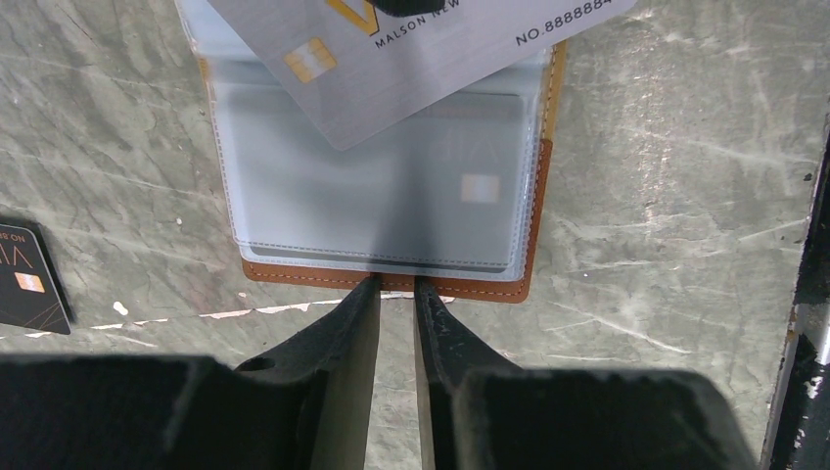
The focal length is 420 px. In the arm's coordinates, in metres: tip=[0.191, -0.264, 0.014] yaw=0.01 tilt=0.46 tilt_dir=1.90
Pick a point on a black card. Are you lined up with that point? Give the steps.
Black card: pixel (32, 304)
Going straight down, the gripper lands at: (396, 287)
Gap right in the image ~ -0.160 m
Gap up in the image ~ -0.025 m
Image right, in the arm's axes = (cos(yaw), sin(yaw)) = (cos(0.01), sin(0.01)) = (1.000, 0.010)
Image up, in the arm's axes = (-sin(yaw), cos(yaw)) = (-0.010, 1.000)
Move = gap right * image right + gap up * image up = -0.160 * (1.000, 0.010) + (-0.025) * (-0.010, 1.000) = (-0.160, -0.027) m
Goal = tip + move = (0.191, -0.264) + (-0.160, -0.027) = (0.031, -0.291) m
Length of the move = sqrt((-0.160)**2 + (-0.027)**2) = 0.162 m
Lined up (within 0.02 m)? 0.162 >= 0.02, so no
